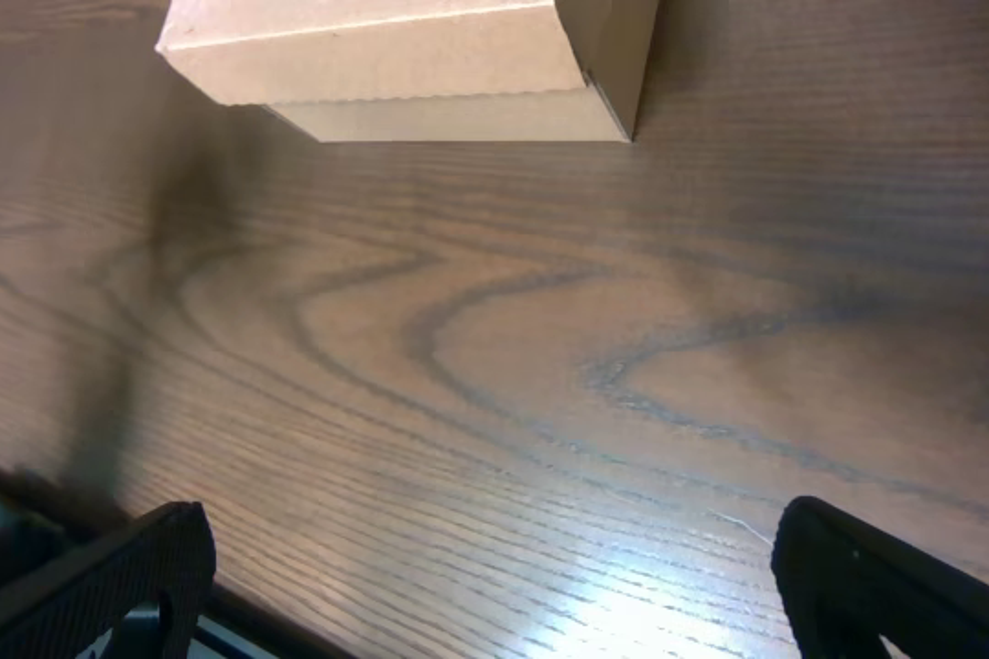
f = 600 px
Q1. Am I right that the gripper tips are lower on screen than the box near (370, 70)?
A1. yes

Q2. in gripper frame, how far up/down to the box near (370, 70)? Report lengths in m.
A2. 0.066 metres up

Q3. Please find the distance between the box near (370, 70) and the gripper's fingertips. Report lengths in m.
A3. about 0.200 metres

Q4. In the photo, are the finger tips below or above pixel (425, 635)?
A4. above

